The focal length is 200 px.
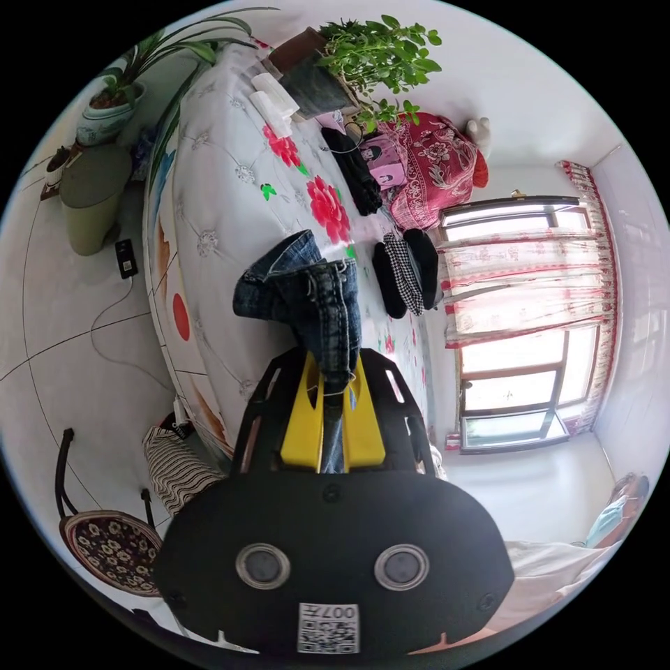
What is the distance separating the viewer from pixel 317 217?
1.328 ft

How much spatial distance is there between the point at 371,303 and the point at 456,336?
1991 mm

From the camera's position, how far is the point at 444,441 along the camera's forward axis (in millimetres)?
2555

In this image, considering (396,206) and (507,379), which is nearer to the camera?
(396,206)

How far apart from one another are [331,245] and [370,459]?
0.48m

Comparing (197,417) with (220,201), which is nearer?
(220,201)

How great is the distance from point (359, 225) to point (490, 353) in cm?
251.3

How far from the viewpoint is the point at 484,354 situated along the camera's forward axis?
2171 millimetres

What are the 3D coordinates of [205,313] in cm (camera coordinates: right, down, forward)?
(-19.0, -3.8, 24.0)

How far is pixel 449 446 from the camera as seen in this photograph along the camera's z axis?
96.66 inches

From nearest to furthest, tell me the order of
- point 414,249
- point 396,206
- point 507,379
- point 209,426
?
point 209,426
point 414,249
point 396,206
point 507,379

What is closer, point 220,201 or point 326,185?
point 220,201

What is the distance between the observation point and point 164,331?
433mm

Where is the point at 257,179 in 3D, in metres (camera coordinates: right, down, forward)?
(-0.132, -0.259, 0.238)

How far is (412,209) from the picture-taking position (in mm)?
1251

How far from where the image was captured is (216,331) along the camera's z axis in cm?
24.5

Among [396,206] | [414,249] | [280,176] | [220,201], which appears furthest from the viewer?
[396,206]

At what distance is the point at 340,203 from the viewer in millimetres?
534

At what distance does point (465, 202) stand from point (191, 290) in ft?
6.75

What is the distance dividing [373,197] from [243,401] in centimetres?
85.6

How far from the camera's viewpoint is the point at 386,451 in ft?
0.20

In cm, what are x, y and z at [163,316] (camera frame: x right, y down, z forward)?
(-47.6, -6.2, 40.2)

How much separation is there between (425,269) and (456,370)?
2089 millimetres
